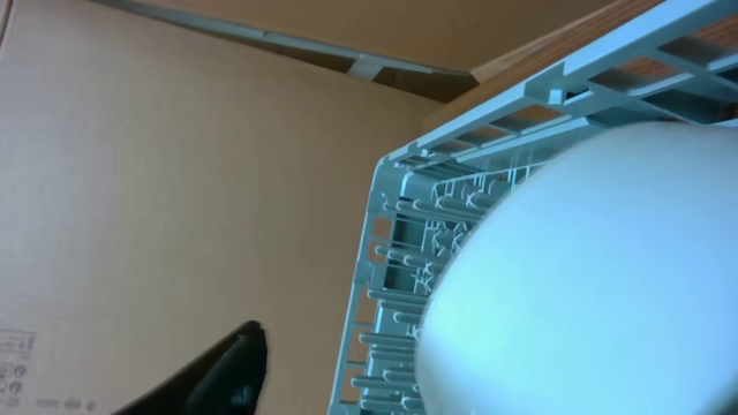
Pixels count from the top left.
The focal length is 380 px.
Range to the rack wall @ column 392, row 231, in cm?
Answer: About 50.1 cm from the camera.
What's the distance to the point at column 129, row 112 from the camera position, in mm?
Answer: Around 583 mm.
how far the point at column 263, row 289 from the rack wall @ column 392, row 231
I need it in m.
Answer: It comes to 0.265 m.
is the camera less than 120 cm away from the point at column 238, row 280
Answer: Yes
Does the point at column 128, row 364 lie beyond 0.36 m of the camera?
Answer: Yes
